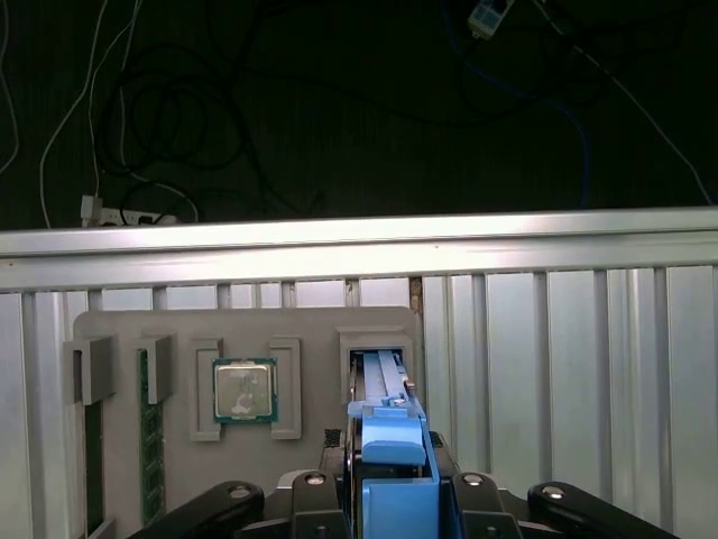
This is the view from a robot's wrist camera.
Query: Estimate how far the tray @ <226, 323> lies from the disk @ <381, 376> in the physical scene. Tell me briefly.
Result: roughly 11.9 cm
Query: How far into the scene is the disk @ <381, 376>, counting from the camera? Tell me briefly.
Result: The camera is 19.4 cm from the disk @ <381, 376>.
Query: So how far away from us is the surface at <416, 377> in this picture? Tell me briefly.
Result: I'd say 27.9 cm.
Query: Which object, the surface at <1, 344> or the surface at <533, 100>, has more distance to the camera? Tell me briefly.
Result: The surface at <533, 100>.
Query: Find the distance between the surface at <106, 425> and the camera. Tell me briefly.
Result: The surface at <106, 425> sits about 26.6 cm away.
Query: How far apart are the surface at <72, 353> and the surface at <533, 100> in real space, point to point? Tell me briefly.
Result: roughly 118.4 cm
